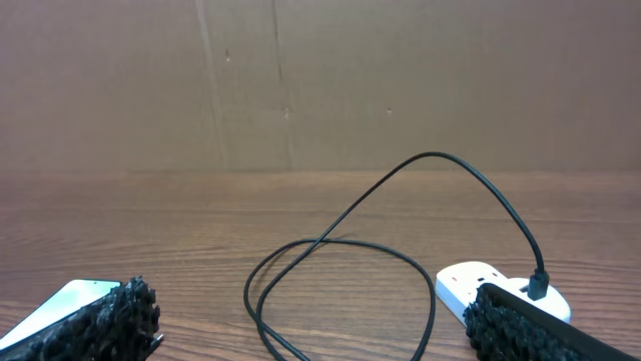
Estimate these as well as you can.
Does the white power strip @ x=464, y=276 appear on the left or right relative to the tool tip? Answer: right
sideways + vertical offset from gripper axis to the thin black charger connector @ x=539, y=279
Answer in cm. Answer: 16.0 cm to the right, then 9.2 cm down
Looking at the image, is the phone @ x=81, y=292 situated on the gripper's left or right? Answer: left
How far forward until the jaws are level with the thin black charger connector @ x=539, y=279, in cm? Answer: 11.2 cm
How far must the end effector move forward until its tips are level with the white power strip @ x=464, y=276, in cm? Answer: 17.6 cm
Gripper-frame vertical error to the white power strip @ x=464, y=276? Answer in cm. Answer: 14.5 cm down
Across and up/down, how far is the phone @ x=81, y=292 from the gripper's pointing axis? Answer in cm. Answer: 26.7 cm to the left, then 19.5 cm down
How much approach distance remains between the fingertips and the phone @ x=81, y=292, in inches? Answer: 8.0 in
